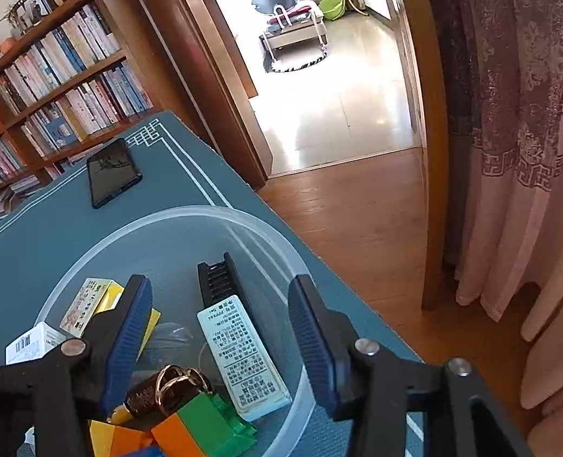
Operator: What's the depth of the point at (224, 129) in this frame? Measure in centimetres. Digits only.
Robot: 131.6
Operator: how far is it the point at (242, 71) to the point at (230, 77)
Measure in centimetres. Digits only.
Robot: 97.4
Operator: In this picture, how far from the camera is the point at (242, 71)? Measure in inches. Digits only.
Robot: 84.1
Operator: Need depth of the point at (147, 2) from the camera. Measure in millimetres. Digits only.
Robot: 921
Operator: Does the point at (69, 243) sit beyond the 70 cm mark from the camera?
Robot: nope
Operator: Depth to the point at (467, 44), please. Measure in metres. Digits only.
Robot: 0.434
